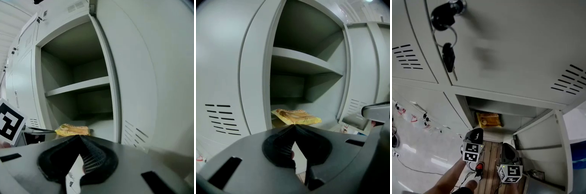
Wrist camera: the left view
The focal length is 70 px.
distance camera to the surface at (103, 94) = 52.4 centimetres.
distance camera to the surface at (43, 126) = 18.2 centimetres.
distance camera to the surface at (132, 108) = 10.7 centimetres.
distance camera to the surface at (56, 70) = 31.7 centimetres.
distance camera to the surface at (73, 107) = 46.7 centimetres.
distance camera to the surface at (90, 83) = 20.0 centimetres.
